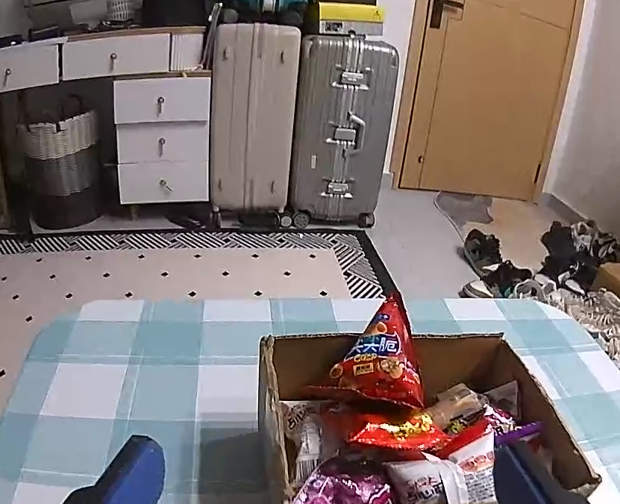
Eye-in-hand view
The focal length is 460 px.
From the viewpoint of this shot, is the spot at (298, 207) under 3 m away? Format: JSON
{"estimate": true}
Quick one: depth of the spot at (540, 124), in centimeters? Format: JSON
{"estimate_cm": 230.8}
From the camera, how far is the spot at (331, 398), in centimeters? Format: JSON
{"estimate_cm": 31.4}
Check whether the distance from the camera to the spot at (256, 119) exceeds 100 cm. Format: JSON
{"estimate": true}
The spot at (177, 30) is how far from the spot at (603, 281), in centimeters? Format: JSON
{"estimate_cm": 175.5}
